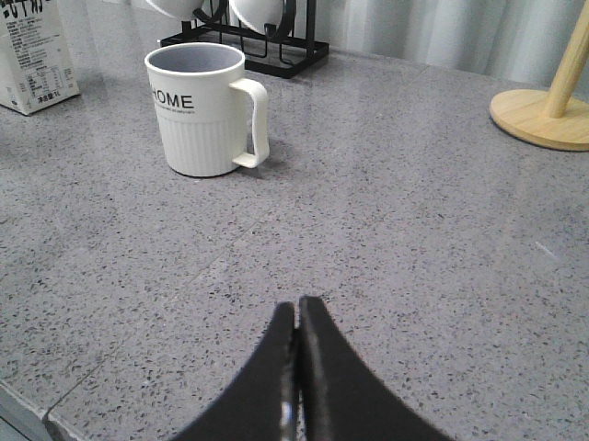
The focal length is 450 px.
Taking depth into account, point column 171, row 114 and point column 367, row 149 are 0.190 metres apart.
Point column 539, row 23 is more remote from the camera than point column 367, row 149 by 0.115 metres.
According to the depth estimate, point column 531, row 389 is 0.239 metres from the camera.
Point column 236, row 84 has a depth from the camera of 0.347 metres.
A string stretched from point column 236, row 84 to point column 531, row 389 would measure 0.277 metres.
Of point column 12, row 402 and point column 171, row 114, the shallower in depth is point column 12, row 402.
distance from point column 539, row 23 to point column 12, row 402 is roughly 0.641 metres
